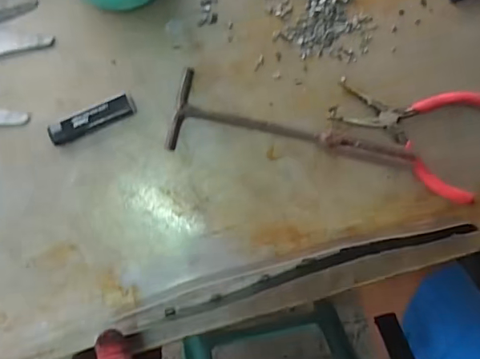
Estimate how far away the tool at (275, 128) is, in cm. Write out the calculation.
Opposite edges: (184, 74), (417, 159)
True size across the line of sight ≈ 22.9 cm
Apparent size = √((417 - 184)² + (159 - 74)²) = 248 px
Focal length ≈ 480 px
Distance from the camera = focal length · true size / apparent size = 480 · 22.9 / 248 = 44.3 cm
